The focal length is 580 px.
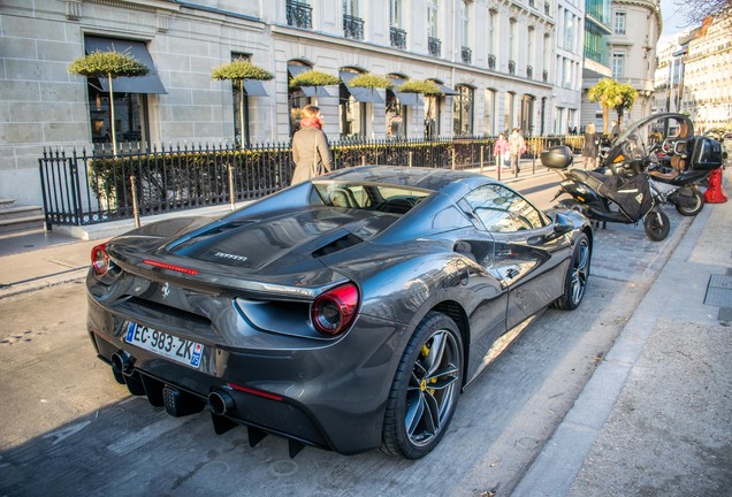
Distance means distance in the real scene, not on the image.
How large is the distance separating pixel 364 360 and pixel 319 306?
0.31 metres

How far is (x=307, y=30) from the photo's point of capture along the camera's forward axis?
20.2 meters

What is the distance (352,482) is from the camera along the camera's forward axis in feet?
9.42

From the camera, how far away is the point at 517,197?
186 inches

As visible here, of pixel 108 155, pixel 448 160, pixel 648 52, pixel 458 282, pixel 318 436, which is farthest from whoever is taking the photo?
pixel 648 52

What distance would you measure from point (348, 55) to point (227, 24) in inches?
253

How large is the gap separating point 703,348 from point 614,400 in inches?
58.1

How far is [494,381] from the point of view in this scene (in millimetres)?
4062

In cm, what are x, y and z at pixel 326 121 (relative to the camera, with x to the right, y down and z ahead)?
(-148, -475, 2184)

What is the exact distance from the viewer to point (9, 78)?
489 inches

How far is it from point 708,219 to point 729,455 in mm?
9620

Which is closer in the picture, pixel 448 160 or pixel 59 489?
pixel 59 489

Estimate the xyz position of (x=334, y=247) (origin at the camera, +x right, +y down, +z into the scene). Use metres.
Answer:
(-0.17, 0.00, 3.09)

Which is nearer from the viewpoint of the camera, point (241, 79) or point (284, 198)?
point (284, 198)

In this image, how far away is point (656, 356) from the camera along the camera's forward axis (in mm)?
4477

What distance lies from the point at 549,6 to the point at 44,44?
131 feet

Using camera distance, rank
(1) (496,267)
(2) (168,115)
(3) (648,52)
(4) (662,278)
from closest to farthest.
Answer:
(1) (496,267) → (4) (662,278) → (2) (168,115) → (3) (648,52)

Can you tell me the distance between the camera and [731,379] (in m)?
4.08

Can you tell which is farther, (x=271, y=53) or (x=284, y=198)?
(x=271, y=53)

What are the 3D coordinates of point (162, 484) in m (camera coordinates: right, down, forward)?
(-0.98, 1.14, 2.83)

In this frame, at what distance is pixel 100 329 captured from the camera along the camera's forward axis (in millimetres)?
3197

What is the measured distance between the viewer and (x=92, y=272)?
3.57 metres

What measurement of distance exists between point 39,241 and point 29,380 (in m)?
6.27
